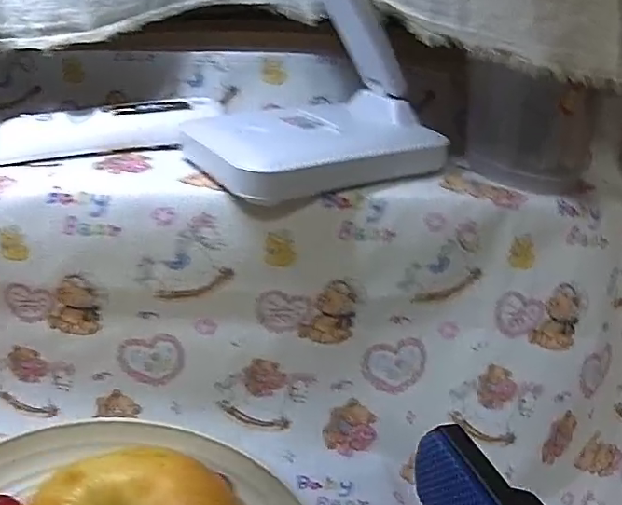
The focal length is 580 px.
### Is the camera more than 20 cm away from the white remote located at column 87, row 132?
yes

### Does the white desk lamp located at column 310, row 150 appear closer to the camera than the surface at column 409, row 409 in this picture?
yes

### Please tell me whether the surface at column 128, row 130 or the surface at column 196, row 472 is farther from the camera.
surface at column 128, row 130

